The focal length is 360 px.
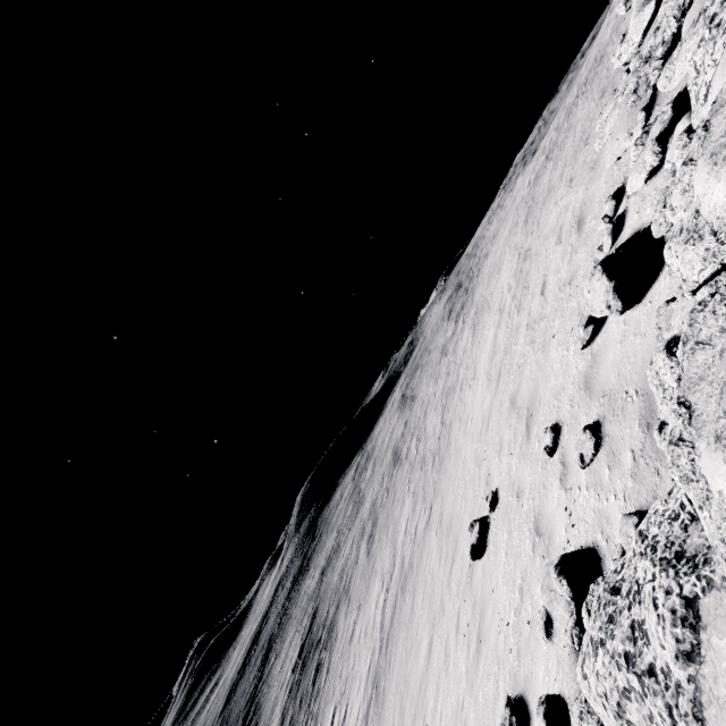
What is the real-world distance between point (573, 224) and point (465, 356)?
1466 centimetres

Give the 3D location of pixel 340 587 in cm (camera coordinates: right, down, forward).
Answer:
(-220, 2226, 3606)

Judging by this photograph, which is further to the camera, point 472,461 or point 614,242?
point 472,461

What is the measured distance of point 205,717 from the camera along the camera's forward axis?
7294 centimetres

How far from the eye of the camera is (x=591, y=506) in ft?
13.2

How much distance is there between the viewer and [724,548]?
1766mm

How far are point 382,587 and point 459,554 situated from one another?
15.4 metres

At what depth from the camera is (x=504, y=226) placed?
31562mm

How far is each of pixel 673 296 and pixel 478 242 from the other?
6343cm

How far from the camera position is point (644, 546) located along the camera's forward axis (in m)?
2.54

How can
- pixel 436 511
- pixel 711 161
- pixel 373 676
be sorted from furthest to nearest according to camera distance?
pixel 373 676 > pixel 436 511 > pixel 711 161

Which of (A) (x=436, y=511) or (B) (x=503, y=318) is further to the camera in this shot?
(A) (x=436, y=511)

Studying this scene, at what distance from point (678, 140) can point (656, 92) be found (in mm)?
2312

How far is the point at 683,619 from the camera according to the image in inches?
75.7

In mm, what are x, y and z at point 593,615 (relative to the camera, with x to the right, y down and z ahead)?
(1765, 1930, 2775)

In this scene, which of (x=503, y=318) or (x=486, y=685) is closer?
(x=486, y=685)

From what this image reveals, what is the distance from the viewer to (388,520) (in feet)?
93.8

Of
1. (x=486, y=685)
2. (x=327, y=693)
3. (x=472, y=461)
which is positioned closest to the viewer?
(x=486, y=685)

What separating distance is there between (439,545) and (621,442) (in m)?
11.4

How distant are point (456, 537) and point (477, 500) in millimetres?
2086

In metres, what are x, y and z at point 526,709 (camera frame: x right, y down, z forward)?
(1.99, 4.21, 4.41)

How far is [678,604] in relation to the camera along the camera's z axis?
6.48 feet

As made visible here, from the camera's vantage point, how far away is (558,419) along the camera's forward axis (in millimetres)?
5695
